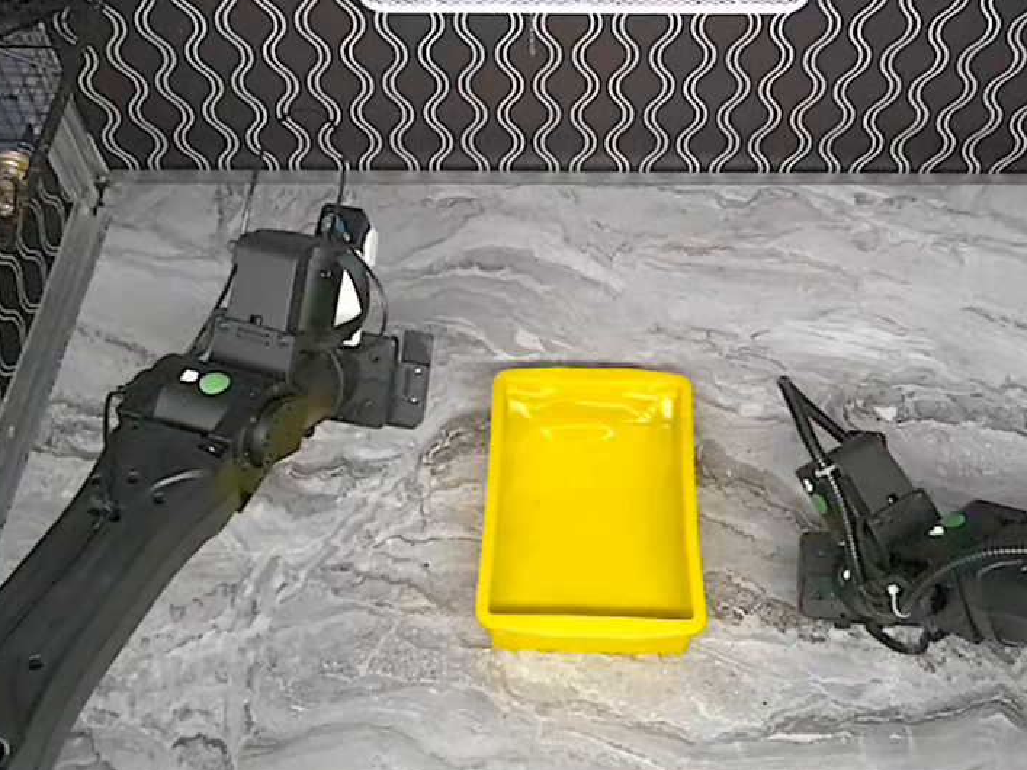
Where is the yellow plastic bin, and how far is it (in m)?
(593, 541), 0.930 m
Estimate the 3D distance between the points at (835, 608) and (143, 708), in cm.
55.4
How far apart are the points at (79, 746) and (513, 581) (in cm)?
36.4
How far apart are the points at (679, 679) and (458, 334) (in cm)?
39.8
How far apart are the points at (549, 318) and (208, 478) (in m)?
0.597
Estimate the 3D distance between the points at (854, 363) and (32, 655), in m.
0.818
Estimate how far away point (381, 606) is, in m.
0.919
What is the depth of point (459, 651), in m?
0.894
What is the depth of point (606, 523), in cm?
95.1
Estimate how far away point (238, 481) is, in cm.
56.5
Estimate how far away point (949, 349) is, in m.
1.087
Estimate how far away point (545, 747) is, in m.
0.848
